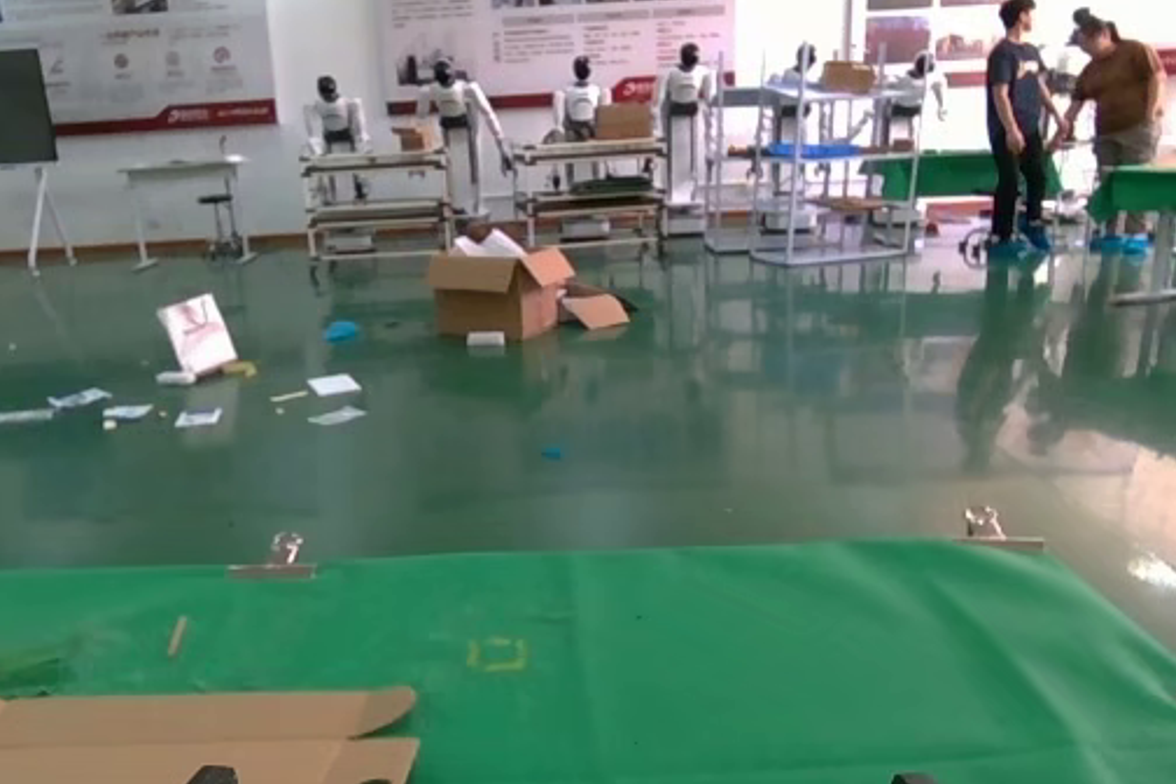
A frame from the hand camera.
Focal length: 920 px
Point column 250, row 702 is 0.00 meters above the work surface.
